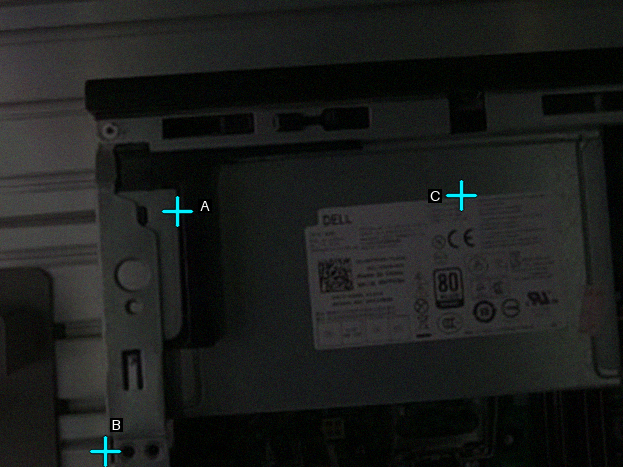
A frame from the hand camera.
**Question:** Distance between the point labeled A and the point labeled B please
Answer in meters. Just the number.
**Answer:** 0.218

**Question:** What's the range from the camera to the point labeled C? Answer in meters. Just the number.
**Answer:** 0.218

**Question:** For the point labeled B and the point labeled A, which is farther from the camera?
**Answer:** point labeled B

